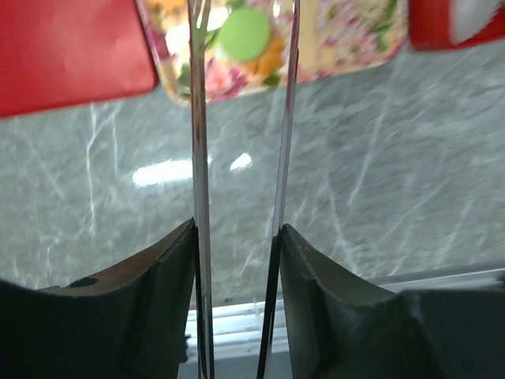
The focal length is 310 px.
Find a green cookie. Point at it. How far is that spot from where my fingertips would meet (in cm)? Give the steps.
Where the fingertips would meet: at (239, 228), depth ≈ 14.9 cm
Green cookie: at (245, 33), depth ≈ 25.3 cm
Ahead = object depth − fingertip depth = 25.3 − 14.9 = 10.4 cm
Right of the fingertips ≈ 0.1 cm
Down from the fingertips ≈ -14.8 cm
Straight-line distance = √(ahead² + right² + down²) = √(10.4² + 0.1² + (-14.8)²) = 18.1 cm
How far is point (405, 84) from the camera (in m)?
0.29
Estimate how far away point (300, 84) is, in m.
0.29
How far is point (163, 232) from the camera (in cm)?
35.5
